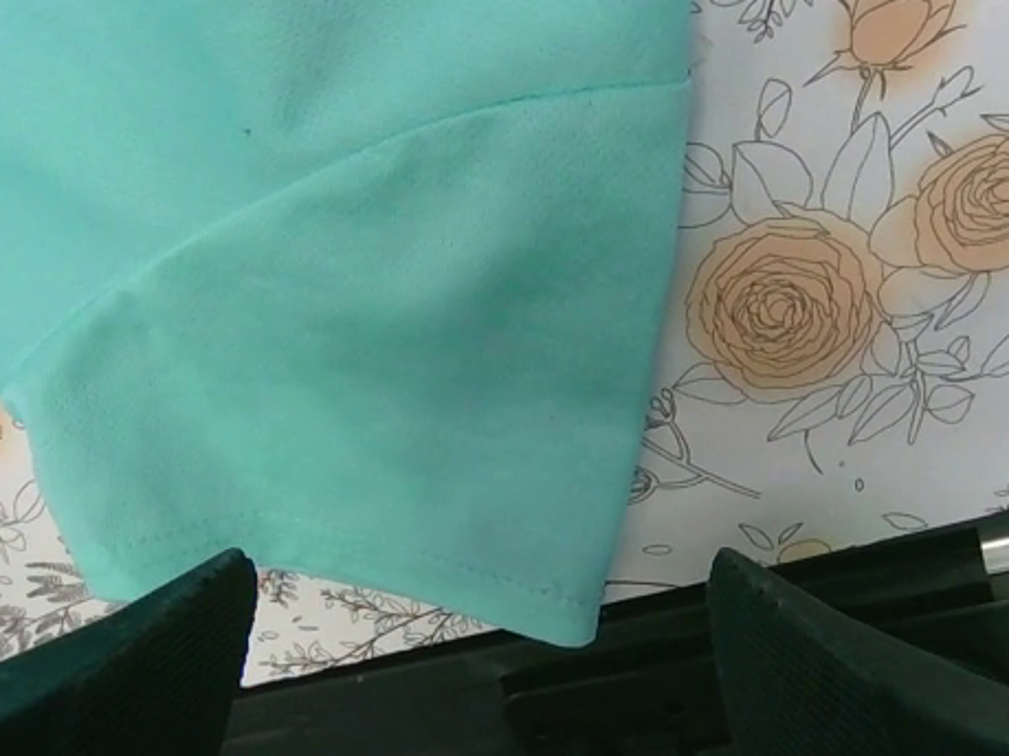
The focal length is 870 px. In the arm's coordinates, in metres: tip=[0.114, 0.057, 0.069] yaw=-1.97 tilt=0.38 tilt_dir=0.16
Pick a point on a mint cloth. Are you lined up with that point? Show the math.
Mint cloth: pixel (289, 212)
Where the gripper would land: (535, 410)
Gap right in the image ≈ -0.055 m
Gap up in the image ≈ 0.042 m
Image right, in the arm's axes = (cos(yaw), sin(yaw)) = (cos(-1.97), sin(-1.97)) = (-0.389, -0.921)
Image up, in the arm's axes = (-sin(yaw), cos(yaw)) = (0.921, -0.389)
Move = gap right × image right + gap up × image up = -0.055 × (-0.389, -0.921) + 0.042 × (0.921, -0.389) = (0.060, 0.034) m
New position = tip + move = (0.114, 0.057) + (0.060, 0.034) = (0.174, 0.091) m
Distance to move = √(0.060² + 0.034²) = 0.069 m
Lined up (within 0.02 m)? 0.069 ≥ 0.02, so no
